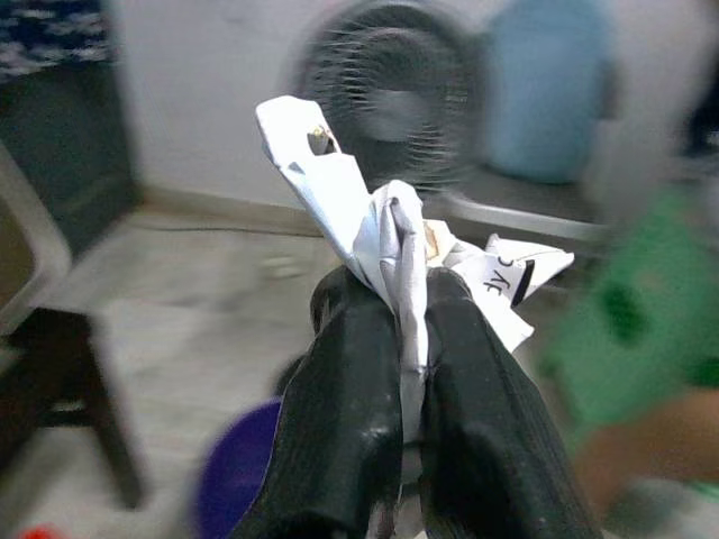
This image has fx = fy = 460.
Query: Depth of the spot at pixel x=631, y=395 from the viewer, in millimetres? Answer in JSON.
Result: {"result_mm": 825}
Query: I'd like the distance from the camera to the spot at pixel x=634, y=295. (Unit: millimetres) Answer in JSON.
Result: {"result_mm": 860}
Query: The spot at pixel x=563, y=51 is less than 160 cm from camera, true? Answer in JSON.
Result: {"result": true}
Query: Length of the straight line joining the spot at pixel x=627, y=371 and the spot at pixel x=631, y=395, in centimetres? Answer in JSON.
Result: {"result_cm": 4.4}
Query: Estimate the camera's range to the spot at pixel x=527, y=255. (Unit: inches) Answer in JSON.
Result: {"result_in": 3.9}
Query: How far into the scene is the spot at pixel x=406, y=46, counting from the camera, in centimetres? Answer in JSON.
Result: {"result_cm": 52.5}
